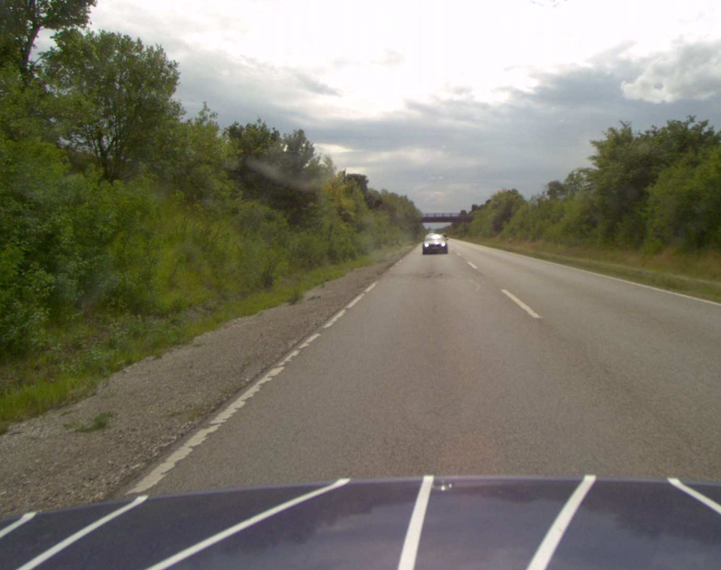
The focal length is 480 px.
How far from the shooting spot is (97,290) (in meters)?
9.78

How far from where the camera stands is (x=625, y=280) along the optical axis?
13.4 m

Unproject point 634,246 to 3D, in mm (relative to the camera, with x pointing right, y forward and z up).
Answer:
(13348, 21245, 1821)

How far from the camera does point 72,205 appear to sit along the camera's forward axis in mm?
9608

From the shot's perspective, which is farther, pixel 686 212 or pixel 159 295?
pixel 686 212

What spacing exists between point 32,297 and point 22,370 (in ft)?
4.08

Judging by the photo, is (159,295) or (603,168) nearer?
(159,295)

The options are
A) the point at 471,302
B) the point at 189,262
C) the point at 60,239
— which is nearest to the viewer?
the point at 60,239

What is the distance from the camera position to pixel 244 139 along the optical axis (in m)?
26.0

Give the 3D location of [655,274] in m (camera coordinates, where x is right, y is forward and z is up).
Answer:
(10.13, 14.99, 0.32)

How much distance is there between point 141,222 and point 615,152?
26.3 metres

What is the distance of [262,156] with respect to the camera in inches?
1007

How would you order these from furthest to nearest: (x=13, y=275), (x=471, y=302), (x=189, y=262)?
(x=189, y=262), (x=471, y=302), (x=13, y=275)

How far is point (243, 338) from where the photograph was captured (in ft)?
31.0

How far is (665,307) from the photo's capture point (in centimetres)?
877

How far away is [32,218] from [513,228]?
58.0m

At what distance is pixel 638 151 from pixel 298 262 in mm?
18330

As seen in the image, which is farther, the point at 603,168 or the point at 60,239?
the point at 603,168

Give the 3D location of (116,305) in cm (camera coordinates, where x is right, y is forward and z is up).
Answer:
(-457, 1013, -34)

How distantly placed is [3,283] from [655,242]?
21.4m

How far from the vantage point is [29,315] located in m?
7.58

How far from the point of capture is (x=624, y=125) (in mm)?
25947

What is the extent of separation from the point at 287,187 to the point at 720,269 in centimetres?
2088
